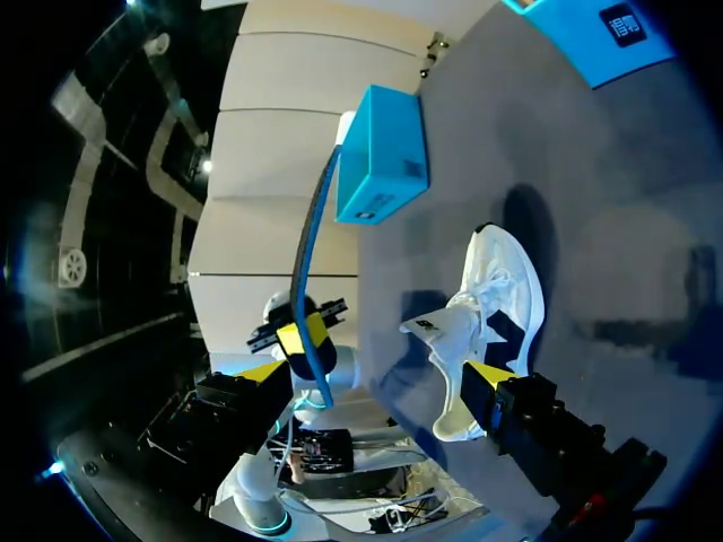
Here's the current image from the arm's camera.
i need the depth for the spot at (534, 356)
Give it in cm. Approximately 25.0 centimeters.
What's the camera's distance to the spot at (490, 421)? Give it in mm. I'd say 71 millimeters.
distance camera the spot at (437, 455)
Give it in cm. Close to 42.2 centimeters.
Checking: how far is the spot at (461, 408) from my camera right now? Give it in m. About 0.272 meters.
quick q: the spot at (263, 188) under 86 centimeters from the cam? No
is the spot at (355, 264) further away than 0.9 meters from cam Yes
